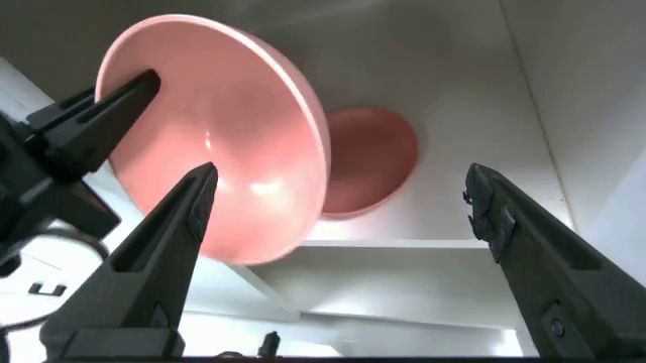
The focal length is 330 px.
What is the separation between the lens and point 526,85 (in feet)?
1.292

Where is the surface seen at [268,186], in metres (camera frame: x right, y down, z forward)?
(-0.038, 0.004, 0.245)

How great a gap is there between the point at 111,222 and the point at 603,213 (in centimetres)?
36.1

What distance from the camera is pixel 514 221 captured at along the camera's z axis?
0.097 meters

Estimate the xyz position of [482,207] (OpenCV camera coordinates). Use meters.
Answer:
(0.057, 0.009, 0.114)

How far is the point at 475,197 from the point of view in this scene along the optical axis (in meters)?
0.119

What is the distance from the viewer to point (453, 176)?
0.365 metres

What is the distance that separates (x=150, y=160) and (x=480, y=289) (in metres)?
0.445

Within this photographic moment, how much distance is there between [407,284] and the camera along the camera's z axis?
1.630 feet

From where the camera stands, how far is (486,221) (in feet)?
0.374

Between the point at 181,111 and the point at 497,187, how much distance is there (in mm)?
205

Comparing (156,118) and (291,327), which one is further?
(291,327)

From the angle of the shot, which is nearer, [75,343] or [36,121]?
[75,343]

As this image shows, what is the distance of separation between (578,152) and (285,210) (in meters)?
0.273

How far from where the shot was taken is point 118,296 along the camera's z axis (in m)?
0.071

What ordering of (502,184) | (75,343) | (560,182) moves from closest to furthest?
1. (75,343)
2. (502,184)
3. (560,182)

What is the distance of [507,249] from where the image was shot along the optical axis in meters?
0.103

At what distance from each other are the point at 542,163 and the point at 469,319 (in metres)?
0.237

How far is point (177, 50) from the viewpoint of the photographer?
0.196m

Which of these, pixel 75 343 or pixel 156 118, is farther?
pixel 156 118

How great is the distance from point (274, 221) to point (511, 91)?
34.0cm

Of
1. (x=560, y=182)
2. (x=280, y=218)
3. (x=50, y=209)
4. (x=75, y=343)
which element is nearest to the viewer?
(x=75, y=343)

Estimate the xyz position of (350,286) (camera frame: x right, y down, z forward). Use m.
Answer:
(0.048, 0.169, 0.525)
